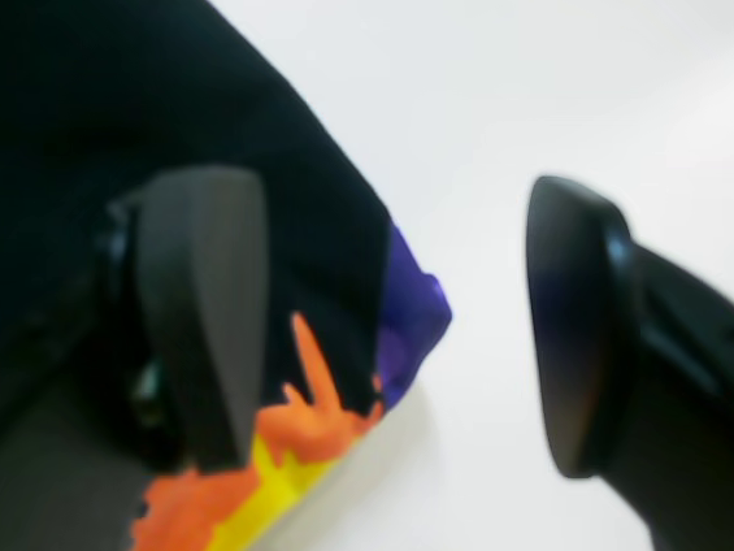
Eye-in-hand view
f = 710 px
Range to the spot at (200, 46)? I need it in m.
0.180 m

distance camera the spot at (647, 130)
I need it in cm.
27.6 cm

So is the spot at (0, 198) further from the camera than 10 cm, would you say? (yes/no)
yes

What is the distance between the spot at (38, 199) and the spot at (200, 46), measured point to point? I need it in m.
0.054 m

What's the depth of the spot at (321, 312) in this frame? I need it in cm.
18.3 cm

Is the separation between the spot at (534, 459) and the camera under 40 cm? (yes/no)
yes

